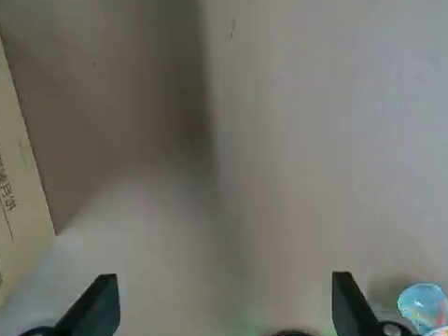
Is 20 centimeters more than the distance from the fingertips to the box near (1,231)?
A. Yes
B. No
Answer:
B.
